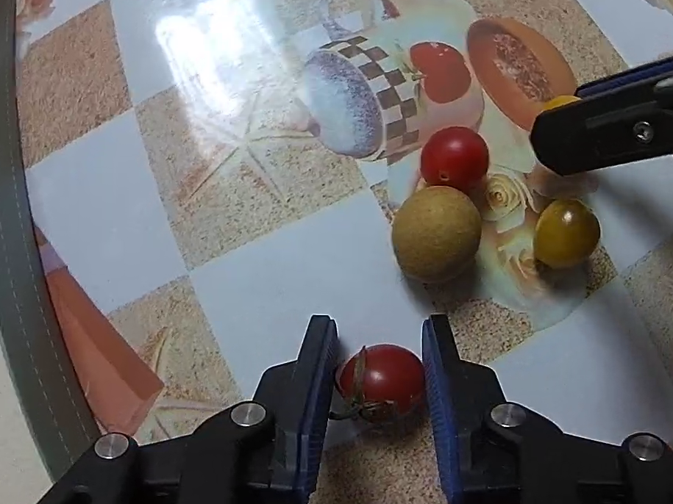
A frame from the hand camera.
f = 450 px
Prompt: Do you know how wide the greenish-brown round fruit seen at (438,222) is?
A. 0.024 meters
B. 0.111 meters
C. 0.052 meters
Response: A. 0.024 meters

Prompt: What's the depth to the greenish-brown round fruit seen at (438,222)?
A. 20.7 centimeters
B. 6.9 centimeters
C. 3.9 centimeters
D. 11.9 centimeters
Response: D. 11.9 centimeters

